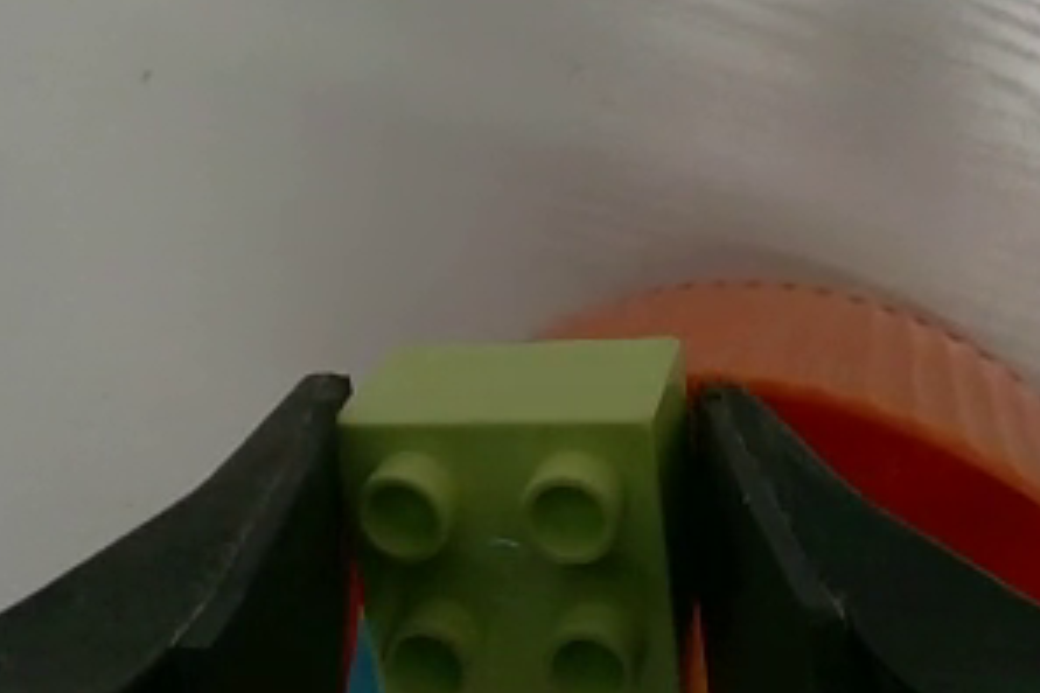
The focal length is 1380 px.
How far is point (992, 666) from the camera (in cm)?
7.3
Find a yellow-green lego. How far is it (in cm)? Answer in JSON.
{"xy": [512, 470], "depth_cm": 12.3}
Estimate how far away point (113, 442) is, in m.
0.290
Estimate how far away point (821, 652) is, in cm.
7.8
